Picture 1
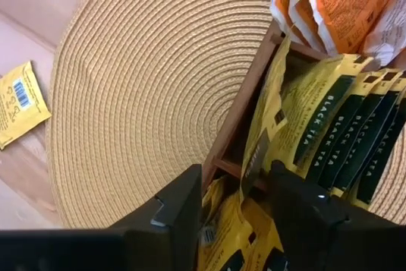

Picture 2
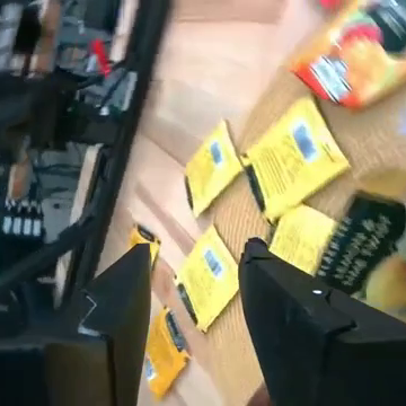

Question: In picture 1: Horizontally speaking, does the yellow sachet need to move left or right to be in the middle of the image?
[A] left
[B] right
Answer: [B] right

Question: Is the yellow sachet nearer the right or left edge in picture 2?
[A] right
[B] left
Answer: [A] right

